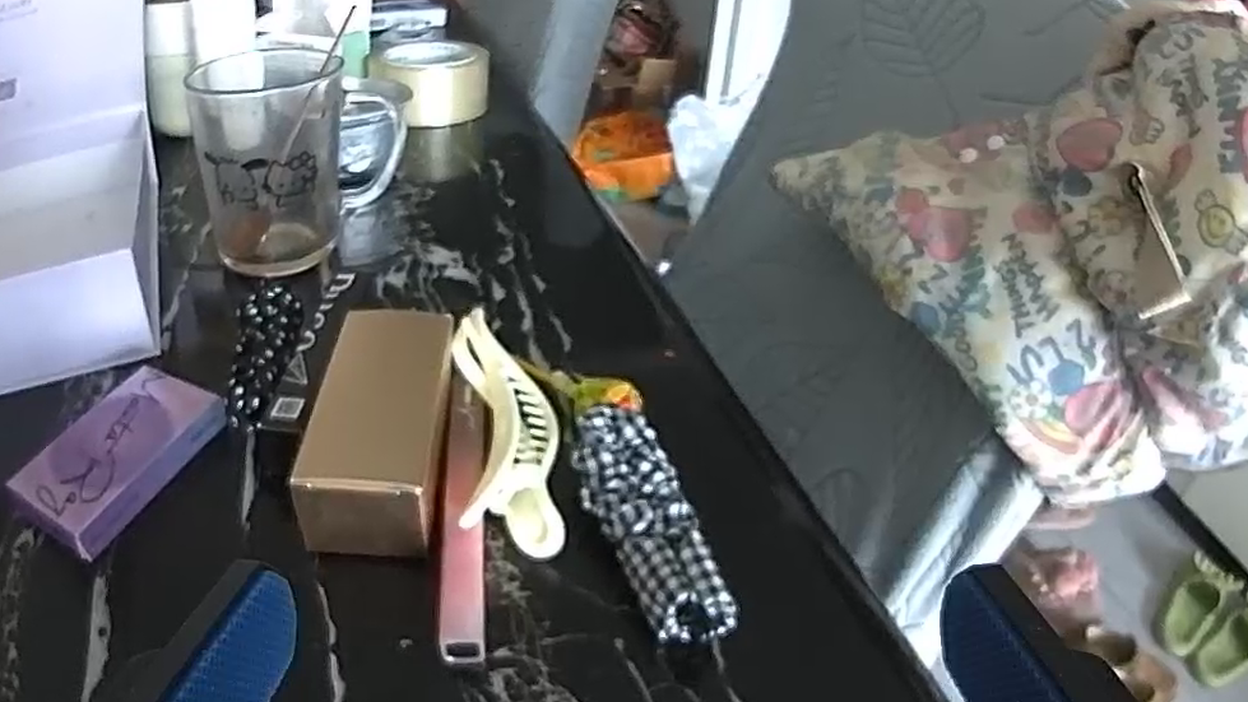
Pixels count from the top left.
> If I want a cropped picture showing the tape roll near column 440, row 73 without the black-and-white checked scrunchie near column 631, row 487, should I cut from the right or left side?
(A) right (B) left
A
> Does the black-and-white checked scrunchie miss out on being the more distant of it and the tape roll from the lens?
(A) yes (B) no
A
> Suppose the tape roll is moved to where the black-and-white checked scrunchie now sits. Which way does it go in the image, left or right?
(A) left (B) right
B
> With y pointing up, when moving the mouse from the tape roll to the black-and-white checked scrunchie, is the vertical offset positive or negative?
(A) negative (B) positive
A
